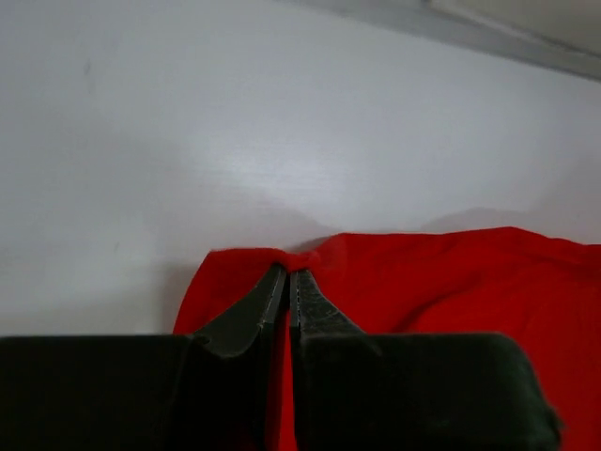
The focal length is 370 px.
Find the distance between the point at x=528, y=335 and the camera. -> Depth: 31 centimetres.
Give me the depth of the point at x=80, y=212. -> Roughly 19 centimetres from the viewpoint.
Let me know the depth of the point at x=161, y=248. -> 21 centimetres from the camera.
